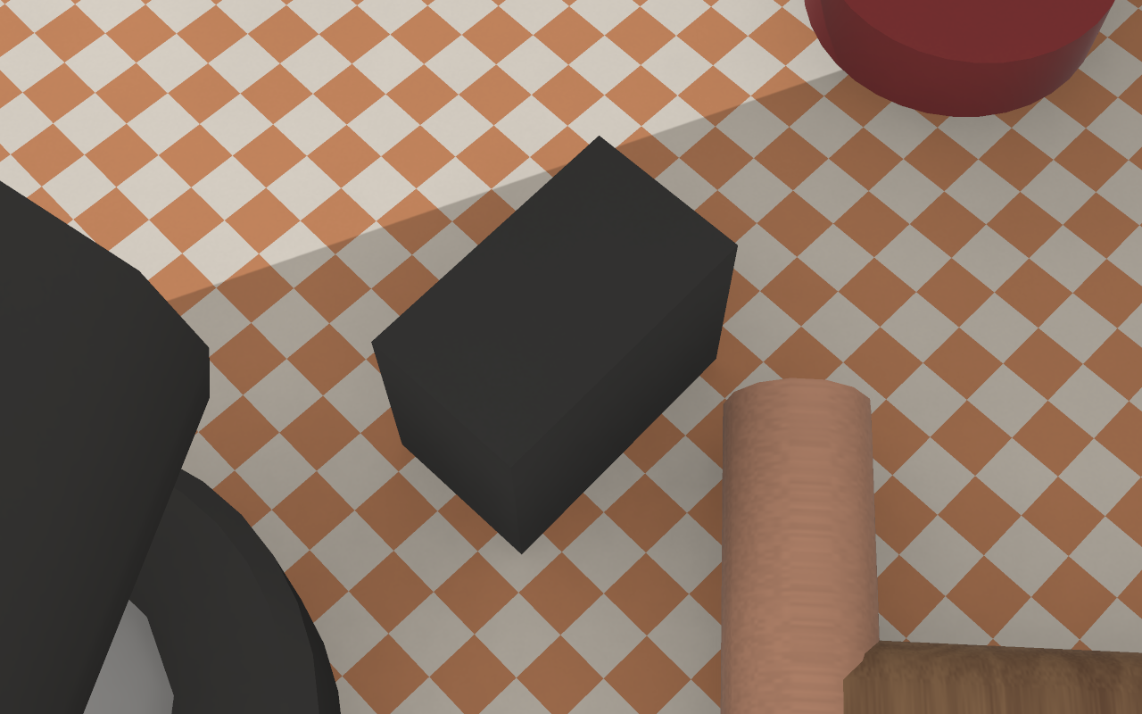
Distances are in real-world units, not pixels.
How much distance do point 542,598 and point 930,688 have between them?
71mm

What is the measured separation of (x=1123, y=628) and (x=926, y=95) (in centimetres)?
11.4

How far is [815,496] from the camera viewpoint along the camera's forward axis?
0.252 metres

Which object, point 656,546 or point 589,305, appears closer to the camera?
point 589,305

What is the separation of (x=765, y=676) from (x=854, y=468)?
0.131 ft

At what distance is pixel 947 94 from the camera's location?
0.308m

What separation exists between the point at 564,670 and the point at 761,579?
0.042 meters

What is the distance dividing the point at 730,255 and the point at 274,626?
3.76 inches

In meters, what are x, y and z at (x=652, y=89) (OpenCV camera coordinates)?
(0.017, -0.057, 0.318)

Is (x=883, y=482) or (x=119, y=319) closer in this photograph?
(x=119, y=319)

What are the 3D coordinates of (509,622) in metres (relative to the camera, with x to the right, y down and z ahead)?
(-0.011, 0.048, 0.270)

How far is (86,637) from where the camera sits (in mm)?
159

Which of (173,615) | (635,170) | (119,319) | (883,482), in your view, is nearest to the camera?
(119,319)

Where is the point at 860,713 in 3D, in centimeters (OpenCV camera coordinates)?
(4.6, 5.7, 23.8)

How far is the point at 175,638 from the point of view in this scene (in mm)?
234

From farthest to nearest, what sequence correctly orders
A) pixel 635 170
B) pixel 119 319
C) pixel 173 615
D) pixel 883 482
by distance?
pixel 883 482 > pixel 635 170 > pixel 173 615 > pixel 119 319

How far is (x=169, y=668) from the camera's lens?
23.2cm

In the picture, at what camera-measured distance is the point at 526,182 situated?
0.309 m

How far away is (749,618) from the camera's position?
9.74 inches

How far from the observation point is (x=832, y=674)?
0.786ft

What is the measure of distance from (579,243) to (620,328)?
1.7 centimetres

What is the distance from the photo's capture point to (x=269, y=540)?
0.909 feet
